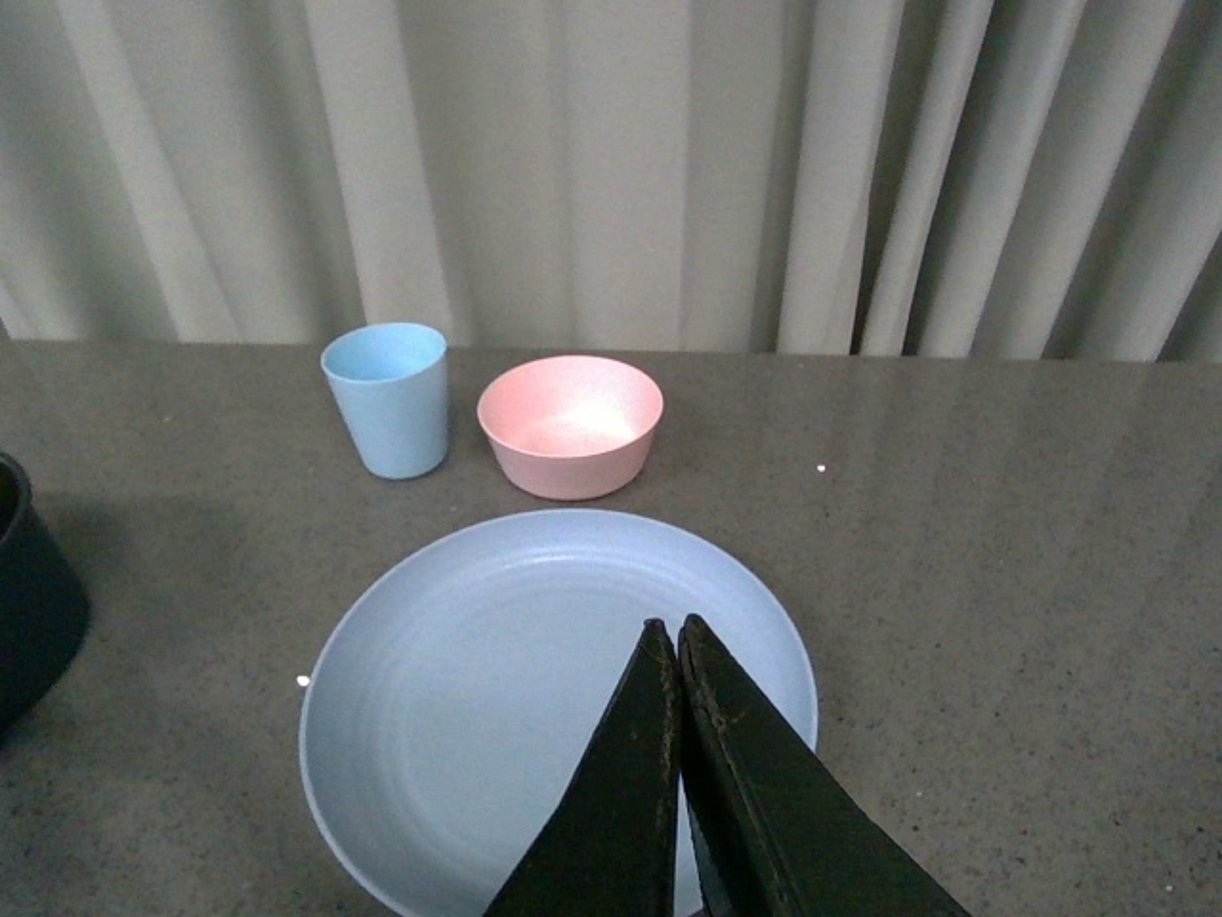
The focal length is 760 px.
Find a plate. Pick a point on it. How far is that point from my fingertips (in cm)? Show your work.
Where the fingertips would meet: pixel (671, 638), depth ≈ 10.0 cm
Plate: pixel (461, 688), depth ≈ 36.0 cm
Forward = object depth - fingertip depth = 36.0 - 10.0 = 26.0 cm
Right of the fingertips ≈ -7.9 cm
Down from the fingertips ≈ 8.2 cm
Total distance = √(forward² + right² + down²) = √(26.0² + (-7.9)² + 8.2²) = 28.4 cm
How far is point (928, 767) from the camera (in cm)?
33.5
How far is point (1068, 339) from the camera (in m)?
0.661
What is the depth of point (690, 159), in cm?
54.2
